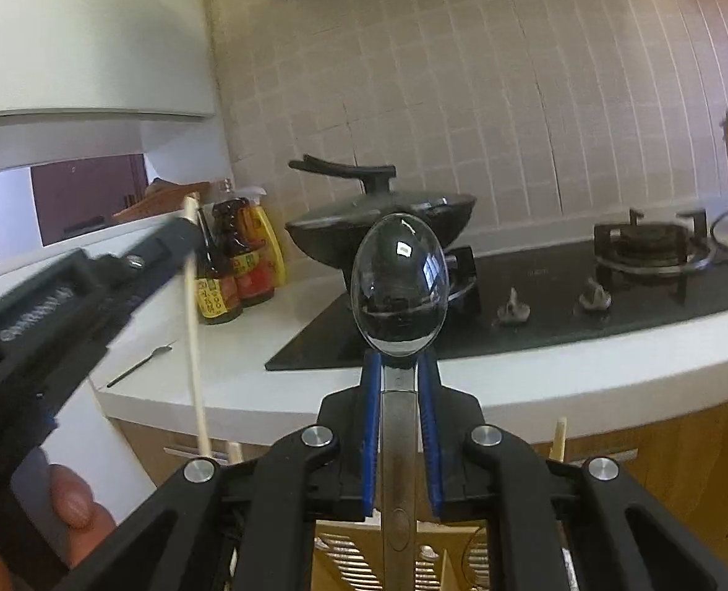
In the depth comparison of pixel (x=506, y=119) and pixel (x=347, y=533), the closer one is pixel (x=347, y=533).
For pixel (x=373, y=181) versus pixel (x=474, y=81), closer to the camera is pixel (x=373, y=181).
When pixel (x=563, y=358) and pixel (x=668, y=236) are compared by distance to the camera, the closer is pixel (x=563, y=358).
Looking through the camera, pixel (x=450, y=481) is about 7.0 cm away.
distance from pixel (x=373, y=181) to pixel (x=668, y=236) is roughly 47.2 cm
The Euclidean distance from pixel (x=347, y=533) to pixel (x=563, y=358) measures 25.6 cm.
